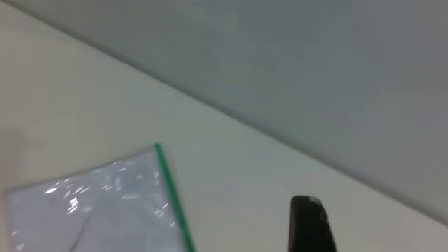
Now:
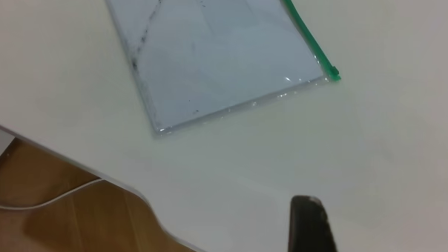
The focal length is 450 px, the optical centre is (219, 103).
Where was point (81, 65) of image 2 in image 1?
out of view
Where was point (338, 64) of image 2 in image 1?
out of view
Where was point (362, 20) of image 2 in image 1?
out of view
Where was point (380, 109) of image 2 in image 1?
out of view
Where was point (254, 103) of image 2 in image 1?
out of view
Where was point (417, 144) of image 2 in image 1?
out of view
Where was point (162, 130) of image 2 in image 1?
out of view
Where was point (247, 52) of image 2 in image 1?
out of view
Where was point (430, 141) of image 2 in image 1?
out of view
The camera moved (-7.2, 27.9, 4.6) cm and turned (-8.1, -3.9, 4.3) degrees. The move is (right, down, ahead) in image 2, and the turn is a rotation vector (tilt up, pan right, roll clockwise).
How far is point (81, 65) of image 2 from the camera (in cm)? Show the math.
Same point in image 1: out of view, so can't triangulate
Depth ≈ 54.9 cm
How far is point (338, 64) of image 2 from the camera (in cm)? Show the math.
Same point in image 1: out of view, so can't triangulate
Depth ≈ 56.8 cm
